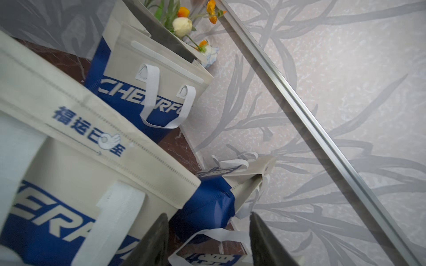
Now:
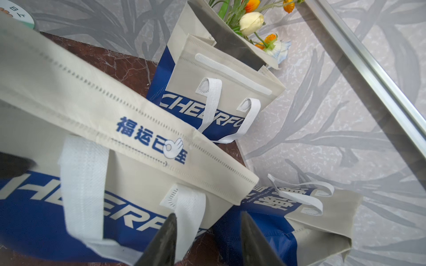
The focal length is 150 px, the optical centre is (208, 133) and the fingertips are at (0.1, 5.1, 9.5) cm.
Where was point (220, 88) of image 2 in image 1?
[158, 75]
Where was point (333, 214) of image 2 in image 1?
[254, 167]
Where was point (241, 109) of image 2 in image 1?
[181, 95]
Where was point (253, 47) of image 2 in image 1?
[185, 44]
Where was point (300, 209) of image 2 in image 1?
[234, 171]
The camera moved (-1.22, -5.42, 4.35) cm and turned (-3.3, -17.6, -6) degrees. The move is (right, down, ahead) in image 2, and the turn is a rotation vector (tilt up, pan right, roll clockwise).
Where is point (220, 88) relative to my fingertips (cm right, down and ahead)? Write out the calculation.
Match in image 1: (158, 75)
Lens distortion: small
Without the rotation = (158, 75) rotated by (3.3, 17.6, 6) degrees = (212, 65)
Parallax in y = 65 − 88 = -23 px
Pixels from centre = 65 − 133 = -68 px
Depth = (focal length × move down − pixels from centre × move ahead) / parallax = (150 × (-5.42) − (-68) × 4.35) / (-23) = (-813 − (-295.8)) / (-23) = -517.2 / (-23) = 22.5 cm
Right of the camera ≈ 1.9 cm
Down from the camera ≈ -6.3 cm
From the fingertips = (right, down, depth) − fingertips = (1.9, -6.3, 22.5) − (0.1, 5.1, 9.5) = (1.8, -11.4, 13.0) cm
Between the fingers? no
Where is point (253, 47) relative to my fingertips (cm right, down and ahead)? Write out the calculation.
Match in image 1: (185, 44)
Lens distortion: small, but non-square pixels can throw off triangulation
Depth by eye ≈ 25.5 cm
Right of the camera ≈ 7.8 cm
Down from the camera ≈ -13.8 cm
From the fingertips = (right, down, depth) − fingertips = (7.8, -13.8, 25.5) − (0.1, 5.1, 9.5) = (7.7, -18.9, 16.0) cm
Between the fingers? no
